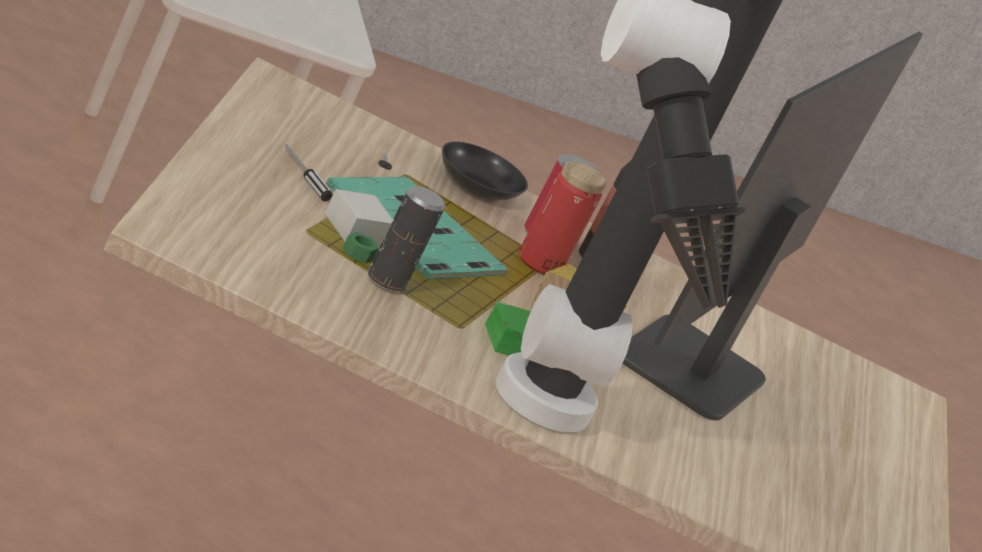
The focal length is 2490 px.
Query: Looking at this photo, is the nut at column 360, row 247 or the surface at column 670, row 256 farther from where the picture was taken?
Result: surface at column 670, row 256
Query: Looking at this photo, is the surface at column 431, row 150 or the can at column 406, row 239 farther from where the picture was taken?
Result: surface at column 431, row 150
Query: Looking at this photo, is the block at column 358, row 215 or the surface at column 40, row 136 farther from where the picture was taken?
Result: surface at column 40, row 136
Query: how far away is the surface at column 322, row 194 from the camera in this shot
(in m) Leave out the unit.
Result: 3.32
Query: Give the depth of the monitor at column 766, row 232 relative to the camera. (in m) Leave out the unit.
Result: 3.27
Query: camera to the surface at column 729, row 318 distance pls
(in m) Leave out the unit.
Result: 3.31
